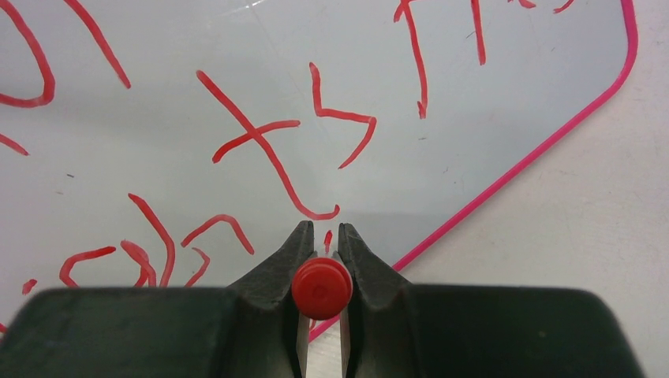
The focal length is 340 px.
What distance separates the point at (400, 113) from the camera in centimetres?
around 16cm
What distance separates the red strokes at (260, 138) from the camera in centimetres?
around 15cm
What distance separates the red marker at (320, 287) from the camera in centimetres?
around 8cm
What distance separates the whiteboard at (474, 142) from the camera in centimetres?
around 18cm
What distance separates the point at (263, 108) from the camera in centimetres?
around 15cm
